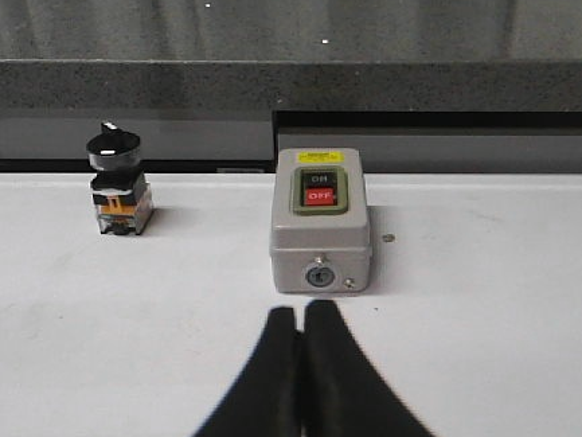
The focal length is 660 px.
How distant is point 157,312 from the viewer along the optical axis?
389 mm

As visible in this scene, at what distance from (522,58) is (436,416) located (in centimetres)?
27.0

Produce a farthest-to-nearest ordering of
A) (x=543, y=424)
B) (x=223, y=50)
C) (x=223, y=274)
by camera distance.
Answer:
1. (x=223, y=50)
2. (x=223, y=274)
3. (x=543, y=424)

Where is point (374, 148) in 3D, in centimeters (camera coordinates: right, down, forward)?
(6.6, -5.5, 51.7)

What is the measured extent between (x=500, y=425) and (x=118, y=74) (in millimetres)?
345

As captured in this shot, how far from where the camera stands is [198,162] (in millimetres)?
535

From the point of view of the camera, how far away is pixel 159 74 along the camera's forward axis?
0.482 metres

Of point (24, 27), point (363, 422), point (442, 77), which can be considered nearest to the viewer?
point (363, 422)

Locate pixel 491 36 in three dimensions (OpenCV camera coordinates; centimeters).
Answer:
(15.7, -14.2, 51.2)

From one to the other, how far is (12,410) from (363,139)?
305 millimetres

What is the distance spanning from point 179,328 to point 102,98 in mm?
207

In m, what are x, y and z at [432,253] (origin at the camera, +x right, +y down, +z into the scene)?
(0.092, 0.023, 0.432)

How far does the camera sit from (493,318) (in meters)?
0.378

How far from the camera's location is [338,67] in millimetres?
471

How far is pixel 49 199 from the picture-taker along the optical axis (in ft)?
1.649

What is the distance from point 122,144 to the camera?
43.1 cm

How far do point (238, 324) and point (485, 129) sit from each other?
252mm

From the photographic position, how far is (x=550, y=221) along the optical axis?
46.1 cm

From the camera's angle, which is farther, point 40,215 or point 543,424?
point 40,215

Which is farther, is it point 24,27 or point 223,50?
point 24,27

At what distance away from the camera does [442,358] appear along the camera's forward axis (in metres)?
0.352

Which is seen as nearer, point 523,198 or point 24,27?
point 523,198

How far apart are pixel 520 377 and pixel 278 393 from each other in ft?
0.941
